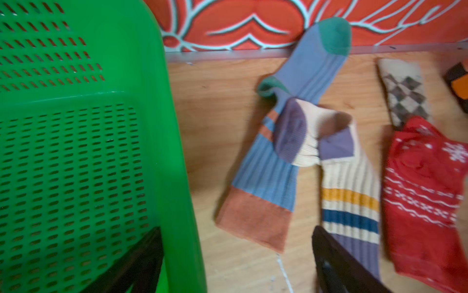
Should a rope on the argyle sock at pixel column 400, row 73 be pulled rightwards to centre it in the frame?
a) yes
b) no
b) no
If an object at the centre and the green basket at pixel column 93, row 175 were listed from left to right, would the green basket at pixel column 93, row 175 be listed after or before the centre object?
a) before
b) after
a) before
